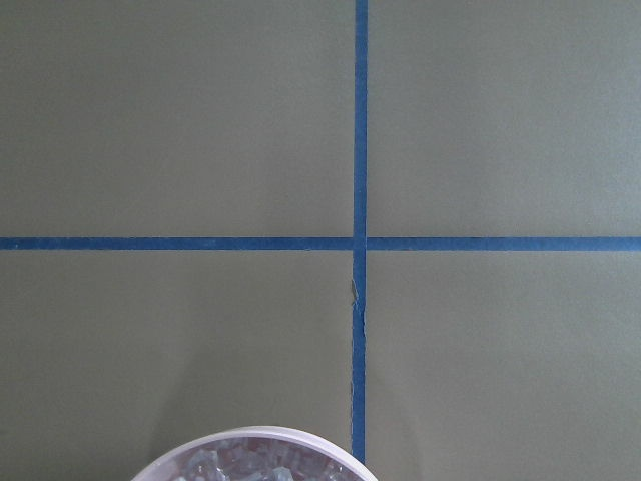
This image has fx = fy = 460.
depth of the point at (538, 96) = 0.37 metres
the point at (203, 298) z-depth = 0.37 metres
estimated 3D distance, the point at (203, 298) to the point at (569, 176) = 0.30 metres
